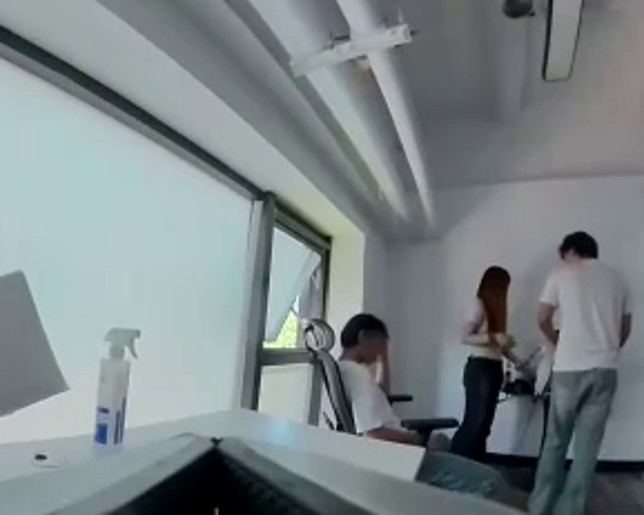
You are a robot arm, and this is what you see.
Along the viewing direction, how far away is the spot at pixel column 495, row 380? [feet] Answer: 8.5
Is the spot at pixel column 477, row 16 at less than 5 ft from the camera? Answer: no
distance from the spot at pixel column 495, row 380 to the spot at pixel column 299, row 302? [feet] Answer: 5.5
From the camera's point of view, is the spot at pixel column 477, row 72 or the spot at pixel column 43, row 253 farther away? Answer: spot at pixel column 477, row 72
